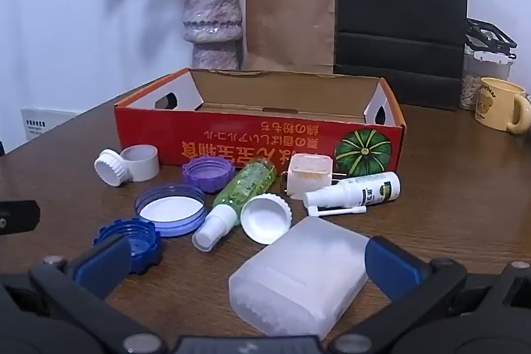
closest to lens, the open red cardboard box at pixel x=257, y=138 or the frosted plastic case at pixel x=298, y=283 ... frosted plastic case
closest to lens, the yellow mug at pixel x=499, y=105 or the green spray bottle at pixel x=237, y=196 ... green spray bottle
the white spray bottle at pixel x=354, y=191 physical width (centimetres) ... 3.4
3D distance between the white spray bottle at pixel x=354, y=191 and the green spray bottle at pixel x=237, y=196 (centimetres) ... 10.9
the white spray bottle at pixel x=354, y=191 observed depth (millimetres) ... 327
